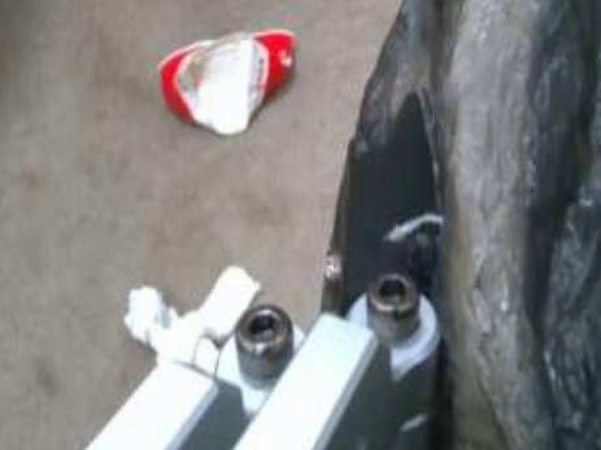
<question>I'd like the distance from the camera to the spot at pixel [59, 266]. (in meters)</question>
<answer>0.671 m</answer>
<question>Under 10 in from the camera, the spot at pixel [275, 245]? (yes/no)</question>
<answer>no</answer>
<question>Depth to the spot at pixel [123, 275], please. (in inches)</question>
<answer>25.9 in</answer>
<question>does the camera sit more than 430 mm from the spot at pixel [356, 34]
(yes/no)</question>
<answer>yes</answer>
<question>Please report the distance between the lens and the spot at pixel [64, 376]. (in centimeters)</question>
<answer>61.2 cm</answer>
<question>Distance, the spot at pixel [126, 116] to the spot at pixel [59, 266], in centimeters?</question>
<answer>16.2 cm</answer>
